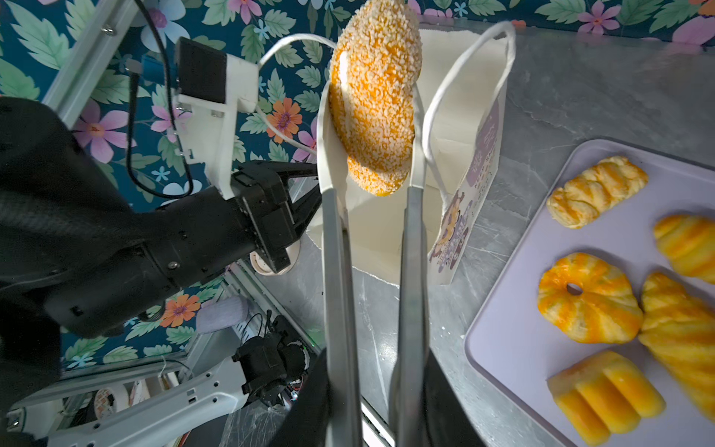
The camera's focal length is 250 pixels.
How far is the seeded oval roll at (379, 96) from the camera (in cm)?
14.9
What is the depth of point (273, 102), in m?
0.585
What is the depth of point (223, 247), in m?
0.177
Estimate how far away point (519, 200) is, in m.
0.420
